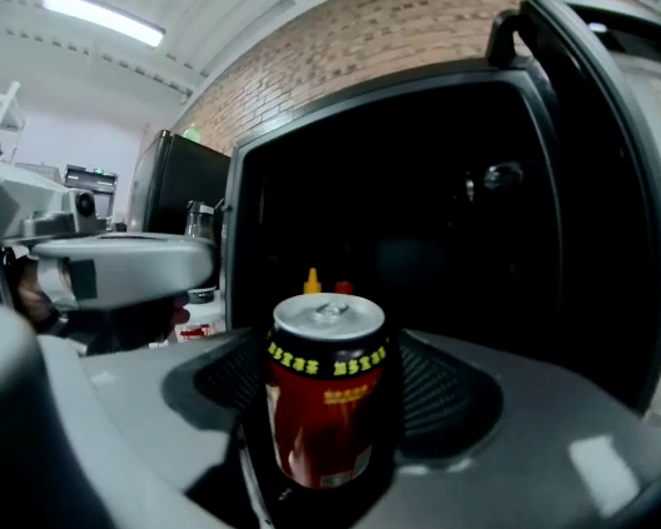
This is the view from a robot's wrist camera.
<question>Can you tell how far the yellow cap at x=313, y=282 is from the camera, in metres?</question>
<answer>The range from the camera to the yellow cap at x=313, y=282 is 0.320 m.</answer>
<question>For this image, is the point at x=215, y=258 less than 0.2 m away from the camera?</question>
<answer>yes</answer>
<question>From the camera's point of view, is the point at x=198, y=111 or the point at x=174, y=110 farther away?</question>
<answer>From the camera's viewpoint, the farther of the point at x=174, y=110 and the point at x=198, y=111 is the point at x=174, y=110.</answer>
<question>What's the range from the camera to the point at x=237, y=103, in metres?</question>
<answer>The point at x=237, y=103 is at a depth of 0.853 m.</answer>
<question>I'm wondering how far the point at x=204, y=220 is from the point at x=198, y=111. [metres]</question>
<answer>The distance separating the point at x=198, y=111 and the point at x=204, y=220 is roughly 1.785 m.</answer>
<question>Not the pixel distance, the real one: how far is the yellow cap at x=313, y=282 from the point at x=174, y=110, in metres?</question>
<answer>The distance from the yellow cap at x=313, y=282 to the point at x=174, y=110 is 3.031 m.</answer>
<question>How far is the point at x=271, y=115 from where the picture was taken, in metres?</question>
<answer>The point at x=271, y=115 appears at a camera distance of 0.700 m.</answer>
